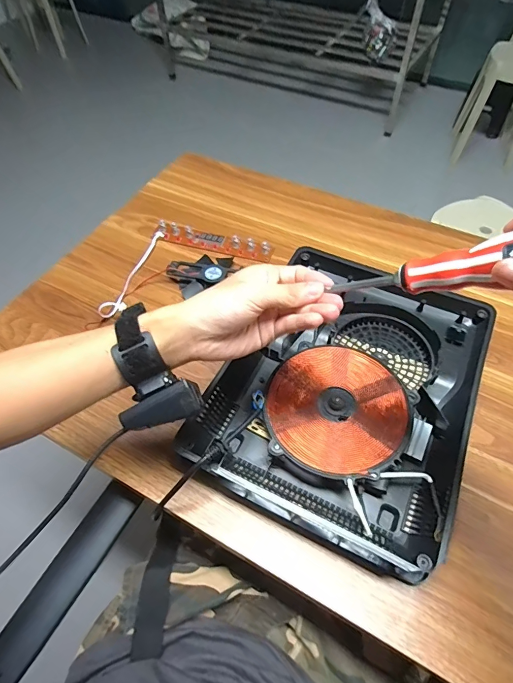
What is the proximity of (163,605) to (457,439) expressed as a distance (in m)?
0.381

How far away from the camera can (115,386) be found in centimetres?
34.9

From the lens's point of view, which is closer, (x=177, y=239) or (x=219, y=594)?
(x=219, y=594)

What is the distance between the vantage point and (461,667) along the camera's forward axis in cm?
35.2

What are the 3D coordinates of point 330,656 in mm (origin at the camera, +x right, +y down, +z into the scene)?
(87, 372, 473)

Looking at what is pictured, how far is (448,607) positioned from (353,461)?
15.6cm

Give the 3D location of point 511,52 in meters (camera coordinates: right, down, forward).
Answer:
(1.092, -1.242, 1.721)

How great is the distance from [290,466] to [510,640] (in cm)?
24.8

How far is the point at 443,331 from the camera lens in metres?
0.526

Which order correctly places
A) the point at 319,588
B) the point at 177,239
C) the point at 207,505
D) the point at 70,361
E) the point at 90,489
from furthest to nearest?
the point at 177,239 → the point at 90,489 → the point at 207,505 → the point at 319,588 → the point at 70,361

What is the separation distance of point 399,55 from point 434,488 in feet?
8.132

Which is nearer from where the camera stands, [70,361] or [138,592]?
[70,361]

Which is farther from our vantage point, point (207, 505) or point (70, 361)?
point (207, 505)

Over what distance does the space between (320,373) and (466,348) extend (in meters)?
0.198

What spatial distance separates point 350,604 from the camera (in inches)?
15.10

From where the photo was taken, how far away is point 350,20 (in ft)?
7.323

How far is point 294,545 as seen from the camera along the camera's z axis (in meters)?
0.414

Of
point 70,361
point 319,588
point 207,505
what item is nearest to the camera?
point 70,361

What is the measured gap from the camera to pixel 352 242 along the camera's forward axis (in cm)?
65.7

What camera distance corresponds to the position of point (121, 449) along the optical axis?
19.02 inches

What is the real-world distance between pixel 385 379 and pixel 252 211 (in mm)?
421

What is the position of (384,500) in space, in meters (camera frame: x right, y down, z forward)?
(0.134, 0.166, 0.419)

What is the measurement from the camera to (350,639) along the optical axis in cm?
48.6
